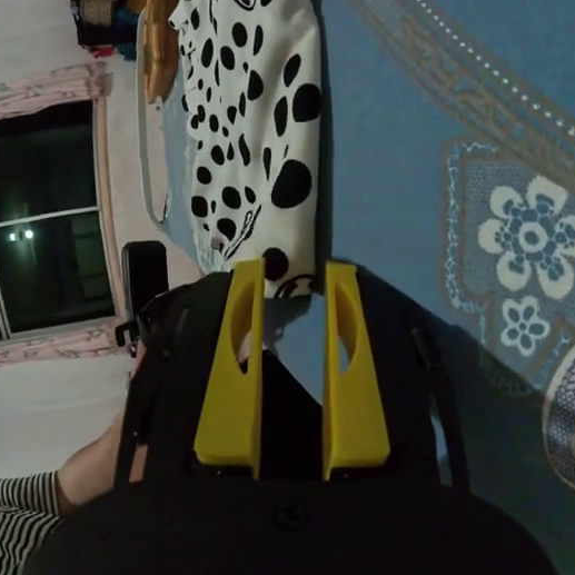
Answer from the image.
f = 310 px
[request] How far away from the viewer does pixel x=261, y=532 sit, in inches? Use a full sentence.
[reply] Looking through the camera, pixel x=261, y=532 is about 1.7 inches away.
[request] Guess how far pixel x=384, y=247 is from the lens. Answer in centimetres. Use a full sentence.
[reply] Looking through the camera, pixel x=384, y=247 is about 15.1 centimetres away.
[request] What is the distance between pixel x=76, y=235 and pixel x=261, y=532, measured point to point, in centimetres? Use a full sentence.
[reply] The real-world distance between pixel x=76, y=235 and pixel x=261, y=532 is approximately 386.1 centimetres.
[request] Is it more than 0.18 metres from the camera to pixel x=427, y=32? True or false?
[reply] false
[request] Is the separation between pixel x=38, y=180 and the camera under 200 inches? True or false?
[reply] true
